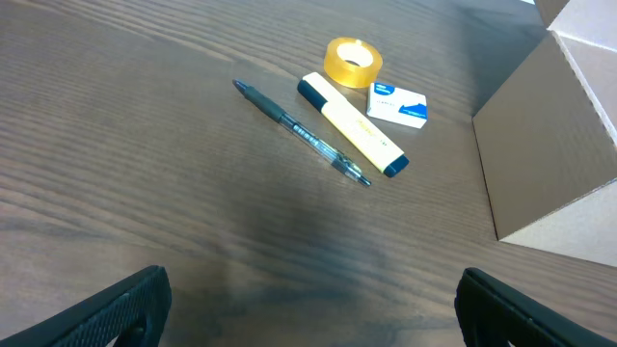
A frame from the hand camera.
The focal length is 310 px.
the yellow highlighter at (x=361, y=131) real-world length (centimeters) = 11.6
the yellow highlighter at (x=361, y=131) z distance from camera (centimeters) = 25.5
